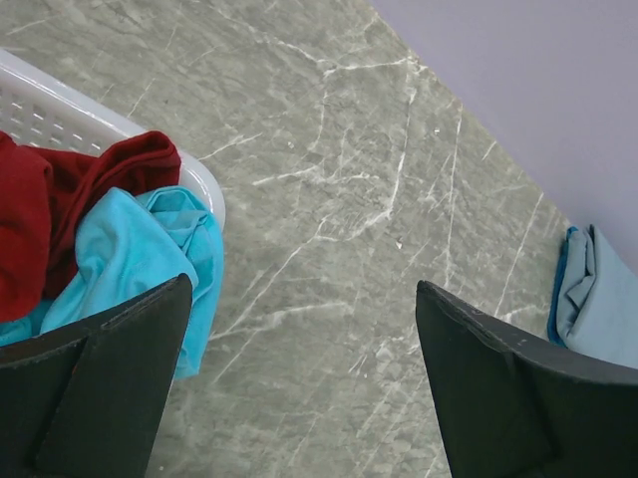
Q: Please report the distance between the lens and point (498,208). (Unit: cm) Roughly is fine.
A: 61
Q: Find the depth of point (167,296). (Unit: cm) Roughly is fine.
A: 13
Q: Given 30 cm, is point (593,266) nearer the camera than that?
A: no
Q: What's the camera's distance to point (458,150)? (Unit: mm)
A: 578
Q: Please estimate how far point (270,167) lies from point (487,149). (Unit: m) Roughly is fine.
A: 0.40
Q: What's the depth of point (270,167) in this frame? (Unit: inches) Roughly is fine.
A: 16
